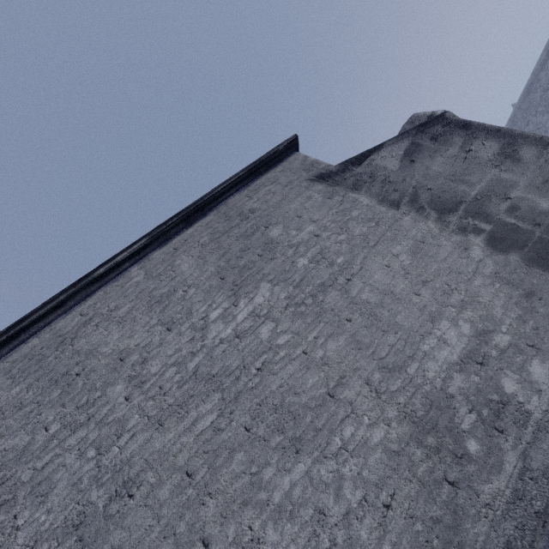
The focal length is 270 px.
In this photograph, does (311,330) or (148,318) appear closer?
(311,330)

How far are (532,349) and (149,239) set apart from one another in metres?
5.12

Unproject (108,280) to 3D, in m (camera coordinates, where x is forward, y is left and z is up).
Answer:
(4.27, 2.58, -0.09)

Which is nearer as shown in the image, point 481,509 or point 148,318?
point 481,509

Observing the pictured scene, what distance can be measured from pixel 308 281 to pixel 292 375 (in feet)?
4.12

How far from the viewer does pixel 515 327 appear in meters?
2.94

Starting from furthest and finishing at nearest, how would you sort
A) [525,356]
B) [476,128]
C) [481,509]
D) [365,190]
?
[365,190]
[476,128]
[525,356]
[481,509]

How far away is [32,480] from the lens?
109 inches

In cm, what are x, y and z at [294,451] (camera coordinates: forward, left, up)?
(258, -19, -166)

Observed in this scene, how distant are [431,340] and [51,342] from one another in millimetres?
4837

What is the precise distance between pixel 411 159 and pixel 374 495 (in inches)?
165

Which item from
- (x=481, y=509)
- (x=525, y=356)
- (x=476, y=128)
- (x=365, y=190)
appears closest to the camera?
(x=481, y=509)

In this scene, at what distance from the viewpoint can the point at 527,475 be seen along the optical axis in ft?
7.22

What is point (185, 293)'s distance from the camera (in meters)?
3.91

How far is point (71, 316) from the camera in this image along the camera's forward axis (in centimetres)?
398

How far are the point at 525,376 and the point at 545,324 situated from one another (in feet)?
2.23

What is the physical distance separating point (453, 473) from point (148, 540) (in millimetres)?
2658

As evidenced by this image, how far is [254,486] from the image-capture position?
2.47 m

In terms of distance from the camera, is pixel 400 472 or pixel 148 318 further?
pixel 148 318

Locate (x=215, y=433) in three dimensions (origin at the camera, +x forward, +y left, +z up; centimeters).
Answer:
(277, 59, -161)

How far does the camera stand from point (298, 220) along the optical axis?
4.46m

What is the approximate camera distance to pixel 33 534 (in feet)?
8.23

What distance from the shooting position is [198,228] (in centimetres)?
472
